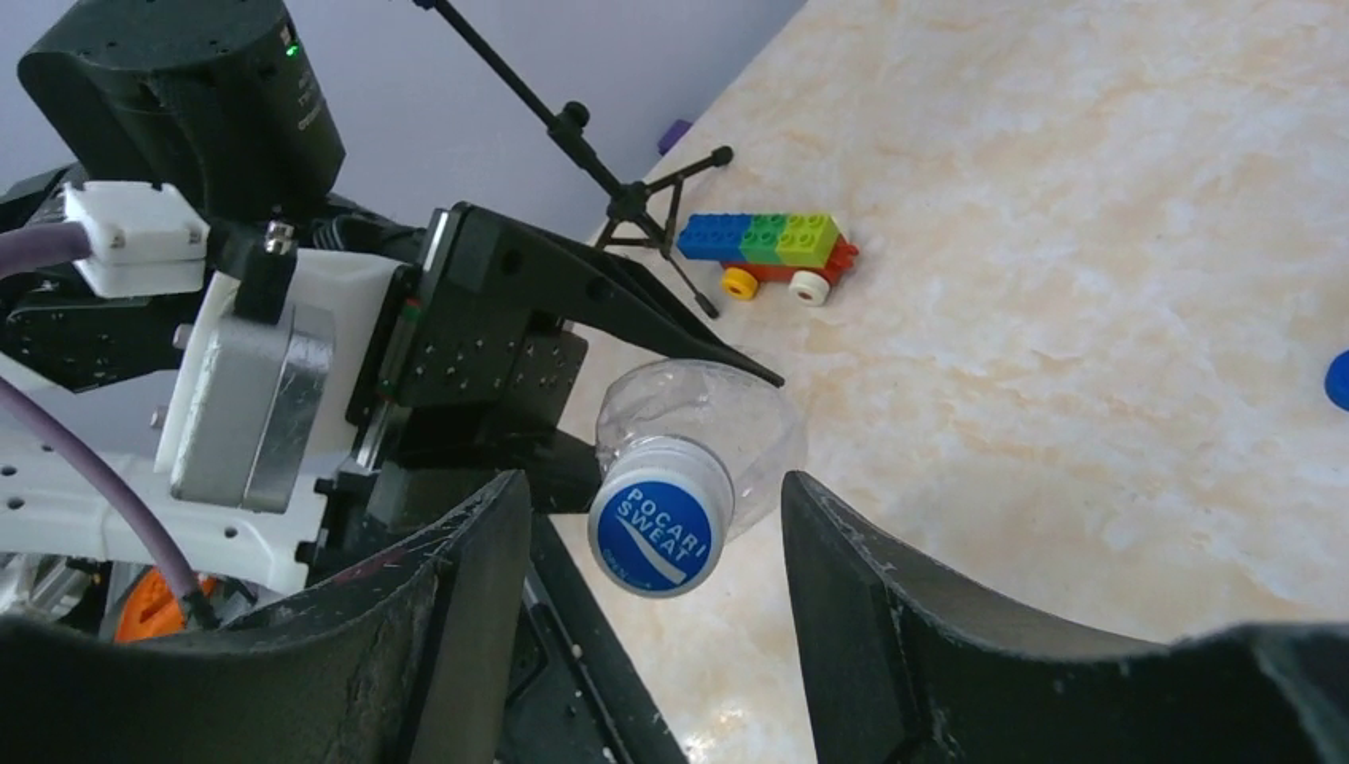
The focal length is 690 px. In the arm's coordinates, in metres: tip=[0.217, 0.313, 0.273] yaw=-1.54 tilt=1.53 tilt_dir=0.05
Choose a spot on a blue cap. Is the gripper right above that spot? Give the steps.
Blue cap: pixel (653, 537)
Where the gripper would land: (656, 481)
Offset right in the image ≈ -0.001 m
Offset up in the image ≈ -0.012 m
Image right, in the arm's axes = (cos(yaw), sin(yaw)) = (cos(-1.54), sin(-1.54)) = (0.031, -1.000)
Image up, in the arm's axes = (-sin(yaw), cos(yaw)) = (1.000, 0.031)
Move = offset right * image right + offset up * image up = -0.001 * (0.031, -1.000) + (-0.012) * (1.000, 0.031) = (-0.012, 0.001) m
New position = tip + move = (0.217, 0.313) + (-0.012, 0.001) = (0.205, 0.314) m
Distance to move = sqrt((-0.012)^2 + 0.001^2) = 0.012 m
Lined up (within 0.02 m)? 0.012 < 0.02, so yes
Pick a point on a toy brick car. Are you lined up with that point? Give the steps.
Toy brick car: pixel (770, 247)
Where the gripper would land: (656, 481)
Offset right in the image ≈ -0.042 m (measured parallel to the ground, though from here the point appears right of the landing spot)
Offset up in the image ≈ 0.300 m
Image right, in the arm's axes = (cos(yaw), sin(yaw)) = (cos(-1.54), sin(-1.54)) = (0.031, -1.000)
Image up, in the arm's axes = (-sin(yaw), cos(yaw)) = (1.000, 0.031)
Move = offset right * image right + offset up * image up = -0.042 * (0.031, -1.000) + 0.300 * (1.000, 0.031) = (0.299, 0.051) m
New position = tip + move = (0.217, 0.313) + (0.299, 0.051) = (0.516, 0.364) m
Distance to move = sqrt(0.299^2 + 0.051^2) = 0.303 m
Lined up (within 0.02 m)? 0.303 >= 0.02, so no
